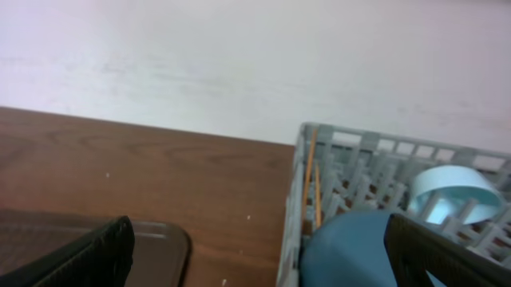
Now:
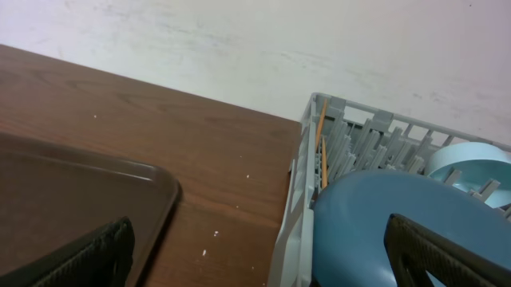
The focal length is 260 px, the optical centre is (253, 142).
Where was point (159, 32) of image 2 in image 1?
[153, 81]
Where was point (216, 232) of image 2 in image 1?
[225, 280]
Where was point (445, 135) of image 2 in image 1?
[432, 148]
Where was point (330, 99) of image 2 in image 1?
[319, 127]
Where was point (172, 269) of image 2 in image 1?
out of view
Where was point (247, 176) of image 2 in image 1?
[248, 217]
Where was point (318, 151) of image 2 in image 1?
[312, 180]
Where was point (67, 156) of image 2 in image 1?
[90, 224]
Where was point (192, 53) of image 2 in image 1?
[186, 96]
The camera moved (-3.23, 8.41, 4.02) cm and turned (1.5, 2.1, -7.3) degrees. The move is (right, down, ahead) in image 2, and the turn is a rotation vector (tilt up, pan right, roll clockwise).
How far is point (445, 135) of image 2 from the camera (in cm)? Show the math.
In image 1: (432, 148)
Lens distortion: small
Corrected for the turn = (432, 148) rotated by (-1.5, -2.1, 7.3) degrees = (416, 176)
Disparity in y = 176 - 135 = 41 px
Pixels from centre = 176 - 142 = 34 px
Depth = (focal length * move down - pixels from centre * move ahead) / disparity = (260 * 8.41 - 34 * 4.02) / 41 = (2186.6 - 136.68) / 41 = 2049.92 / 41 = 50.0 cm
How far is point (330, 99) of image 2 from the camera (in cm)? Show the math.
In image 1: (319, 127)
Lens distortion: small
Corrected for the turn = (319, 127) rotated by (-1.5, -2.1, 7.3) degrees = (310, 142)
Disparity in y = 142 - 99 = 43 px
Pixels from centre = 142 - 142 = 0 px
Depth = (focal length * move down - pixels from centre * move ahead) / disparity = (260 * 8.41 - 0 * 4.02) / 43 = (2186.6 - 0) / 43 = 2186.6 / 43 = 50.9 cm
